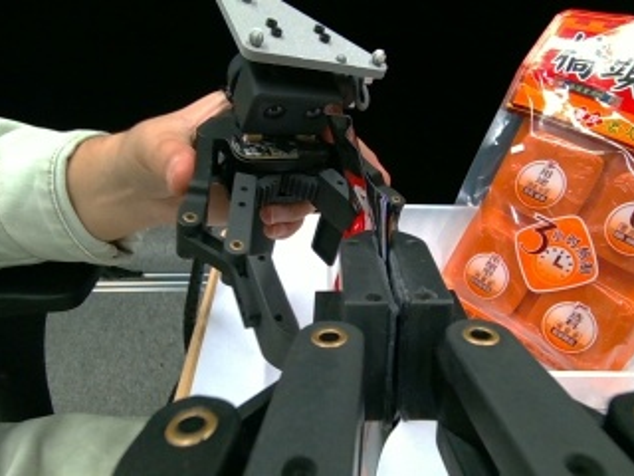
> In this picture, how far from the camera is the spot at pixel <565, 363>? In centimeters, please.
about 29.2 centimeters
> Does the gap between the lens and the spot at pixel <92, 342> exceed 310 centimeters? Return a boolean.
false
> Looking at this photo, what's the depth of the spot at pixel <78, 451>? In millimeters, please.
about 359 millimeters
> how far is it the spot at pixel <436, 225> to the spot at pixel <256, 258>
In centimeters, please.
about 23.4 centimeters
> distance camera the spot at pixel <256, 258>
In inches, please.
about 6.4 inches
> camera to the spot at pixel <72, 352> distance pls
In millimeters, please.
about 1216 millimeters
